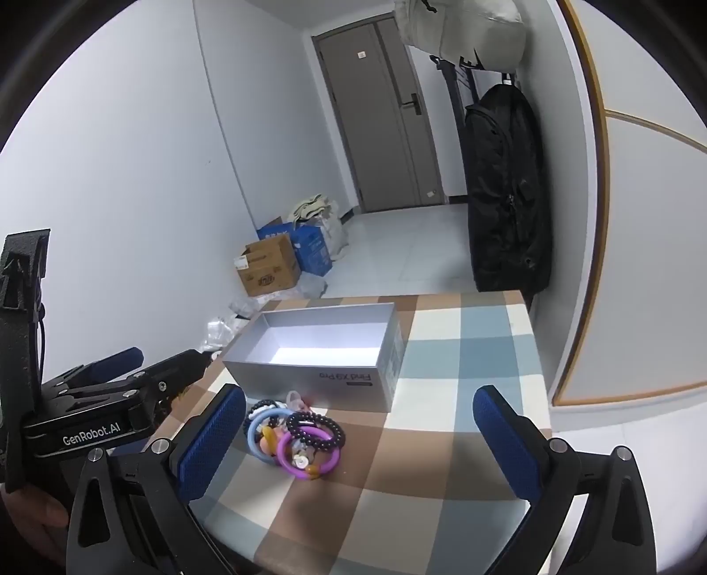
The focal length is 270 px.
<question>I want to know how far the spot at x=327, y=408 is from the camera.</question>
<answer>0.27 m</answer>
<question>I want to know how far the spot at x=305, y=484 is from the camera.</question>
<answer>0.20 m</answer>
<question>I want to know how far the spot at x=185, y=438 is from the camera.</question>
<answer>0.07 m</answer>
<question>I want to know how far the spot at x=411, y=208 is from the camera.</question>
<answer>2.44 m</answer>
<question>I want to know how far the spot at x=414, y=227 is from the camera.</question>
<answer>1.97 m</answer>
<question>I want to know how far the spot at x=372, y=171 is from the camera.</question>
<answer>2.41 m</answer>
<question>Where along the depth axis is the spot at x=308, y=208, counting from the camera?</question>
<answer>1.51 m</answer>
